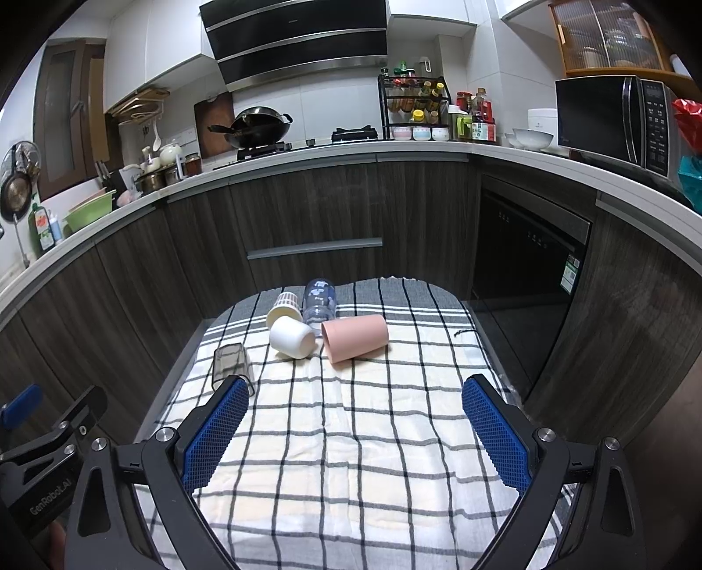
> Camera distance of the pink cup at (354, 338), in centimetres?
43.4 cm
> In three-dimensional space, how far apart are the white cup at (292, 336) and the pink cup at (354, 338), in centimetres?
10.6 cm
> Depth reading at the white cup at (292, 336), in centimetres?
44.6 cm
> Distance of the surface at (389, 283) relative to the surface at (355, 197), in centimetres?
46.5 cm
> I want the one farther from the camera, the surface at (254, 197) or the surface at (555, 363).
the surface at (254, 197)
> Nearer to camera: the surface at (153, 227), or the surface at (389, 283)?
the surface at (389, 283)
> Tell me the distance from the viewpoint to the surface at (185, 243). Use centimetres.
105.3 cm
> depth of the surface at (361, 217)
Use centimetres.
100.7 cm
